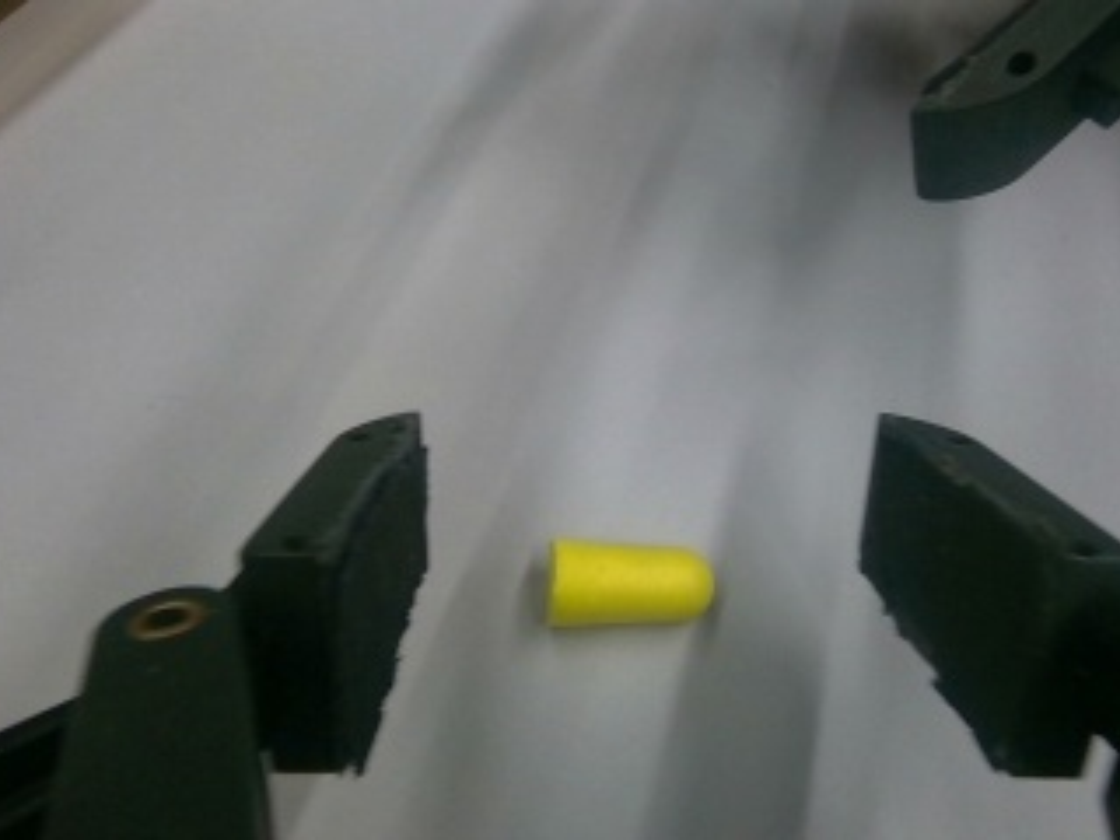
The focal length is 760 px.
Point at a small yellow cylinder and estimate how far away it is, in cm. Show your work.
Position in the image: (621, 586)
Edges: (551, 582), (712, 582)
Apparent size = 712 - 551 = 161 px
True size ~ 2.3 cm
Depth = focal length * true size / apparent size = 760 * 2.3 / 161 = 10.9 cm
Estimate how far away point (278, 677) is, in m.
0.06
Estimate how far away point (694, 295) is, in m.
0.15
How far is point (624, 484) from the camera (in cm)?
12.7
